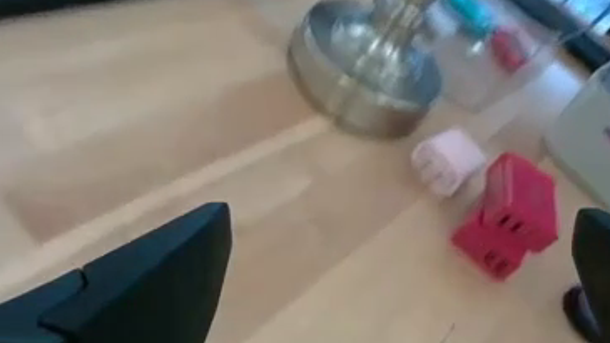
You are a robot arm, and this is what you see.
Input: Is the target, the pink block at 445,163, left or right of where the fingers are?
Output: right
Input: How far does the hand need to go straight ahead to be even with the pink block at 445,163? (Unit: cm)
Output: approximately 27.1 cm
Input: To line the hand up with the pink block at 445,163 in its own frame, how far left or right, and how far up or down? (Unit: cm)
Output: right: 5.9 cm; down: 10.0 cm
